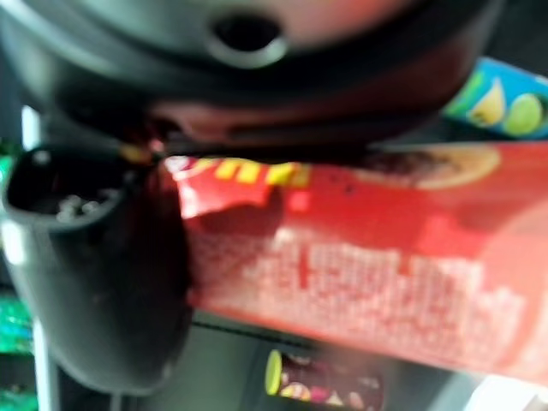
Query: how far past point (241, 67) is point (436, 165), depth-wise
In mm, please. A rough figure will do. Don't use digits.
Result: Thirty-two millimetres.
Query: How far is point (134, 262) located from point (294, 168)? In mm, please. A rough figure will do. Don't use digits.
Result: Forty-nine millimetres.
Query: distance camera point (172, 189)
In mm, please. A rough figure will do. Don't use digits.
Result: Seventy millimetres.
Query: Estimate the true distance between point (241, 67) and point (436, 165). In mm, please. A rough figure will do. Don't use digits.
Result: Sixty-three millimetres.
